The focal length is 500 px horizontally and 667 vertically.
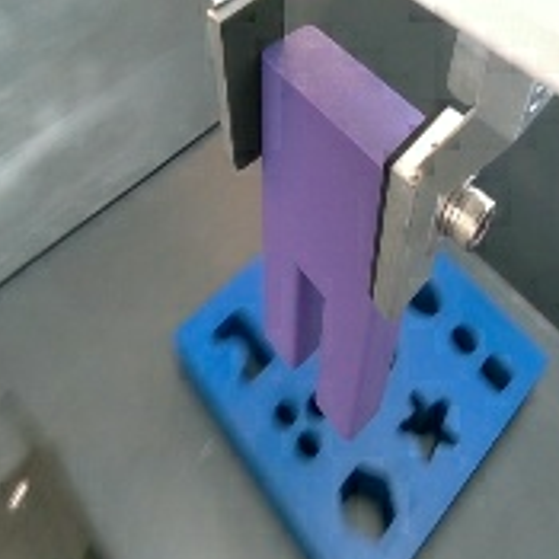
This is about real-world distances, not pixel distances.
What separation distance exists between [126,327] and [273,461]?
199 millimetres

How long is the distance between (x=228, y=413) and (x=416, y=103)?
0.33m

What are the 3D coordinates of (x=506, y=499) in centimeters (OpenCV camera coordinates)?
(19.1, 13.9, 40.6)

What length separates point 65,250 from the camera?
53.9cm

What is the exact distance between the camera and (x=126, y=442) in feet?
1.44

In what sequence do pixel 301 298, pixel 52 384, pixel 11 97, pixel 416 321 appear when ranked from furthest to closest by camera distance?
1. pixel 11 97
2. pixel 52 384
3. pixel 416 321
4. pixel 301 298

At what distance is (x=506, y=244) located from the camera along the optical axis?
0.50m

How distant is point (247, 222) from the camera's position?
1.812 ft

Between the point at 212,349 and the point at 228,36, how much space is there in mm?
306

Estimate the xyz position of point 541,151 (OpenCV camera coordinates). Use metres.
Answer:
(0.239, -0.087, 0.446)

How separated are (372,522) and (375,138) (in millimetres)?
330

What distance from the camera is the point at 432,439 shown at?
0.42m

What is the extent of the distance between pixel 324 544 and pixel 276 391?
0.321ft

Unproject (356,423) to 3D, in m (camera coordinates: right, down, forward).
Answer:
(0.028, 0.039, 0.177)

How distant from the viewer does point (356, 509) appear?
40.1 cm

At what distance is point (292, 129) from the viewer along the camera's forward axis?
5.44 inches

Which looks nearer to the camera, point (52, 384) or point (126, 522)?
point (126, 522)

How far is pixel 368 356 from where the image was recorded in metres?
0.15

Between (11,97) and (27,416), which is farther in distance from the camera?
(11,97)

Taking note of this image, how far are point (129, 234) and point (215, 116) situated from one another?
0.16 metres

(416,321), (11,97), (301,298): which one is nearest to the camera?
(301,298)

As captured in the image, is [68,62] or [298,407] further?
[68,62]

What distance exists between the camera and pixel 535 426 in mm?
435
